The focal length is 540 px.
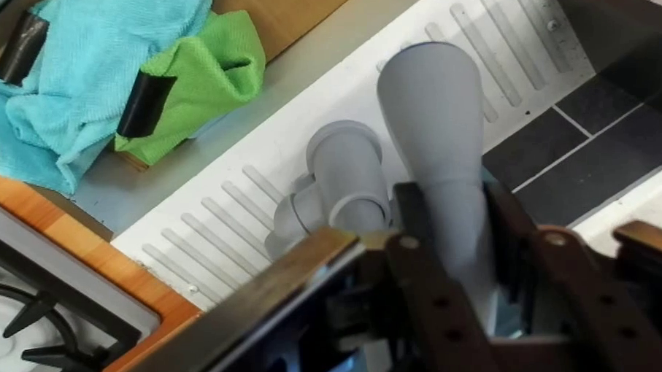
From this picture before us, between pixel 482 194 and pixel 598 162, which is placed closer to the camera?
pixel 482 194

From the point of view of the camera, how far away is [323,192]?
31.6 cm

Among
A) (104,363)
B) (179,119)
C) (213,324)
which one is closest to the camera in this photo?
(213,324)

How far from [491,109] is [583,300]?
27.0 cm

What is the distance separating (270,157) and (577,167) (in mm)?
192

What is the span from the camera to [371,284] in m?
0.120

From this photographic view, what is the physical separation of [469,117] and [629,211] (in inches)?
6.14

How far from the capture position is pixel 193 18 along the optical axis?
351mm

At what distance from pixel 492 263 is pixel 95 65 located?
303mm

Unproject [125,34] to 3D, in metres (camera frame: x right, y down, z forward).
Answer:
(-0.127, -0.094, 0.337)

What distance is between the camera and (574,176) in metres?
0.297

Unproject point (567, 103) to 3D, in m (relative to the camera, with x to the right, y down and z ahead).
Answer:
(0.155, -0.054, 0.340)

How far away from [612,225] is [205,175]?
0.249 m

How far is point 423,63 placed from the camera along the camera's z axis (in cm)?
17.4

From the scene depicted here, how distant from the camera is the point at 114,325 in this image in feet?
1.294

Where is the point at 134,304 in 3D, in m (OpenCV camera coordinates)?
(-0.141, 0.085, 0.402)

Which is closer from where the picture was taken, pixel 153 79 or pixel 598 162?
pixel 598 162

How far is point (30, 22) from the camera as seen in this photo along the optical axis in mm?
367

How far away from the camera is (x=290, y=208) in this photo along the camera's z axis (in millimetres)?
319

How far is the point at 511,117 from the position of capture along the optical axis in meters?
0.353

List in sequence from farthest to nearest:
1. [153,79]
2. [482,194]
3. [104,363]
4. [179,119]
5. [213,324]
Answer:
[104,363] → [179,119] → [153,79] → [482,194] → [213,324]

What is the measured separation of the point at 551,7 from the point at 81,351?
393 mm

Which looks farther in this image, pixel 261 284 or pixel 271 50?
pixel 271 50
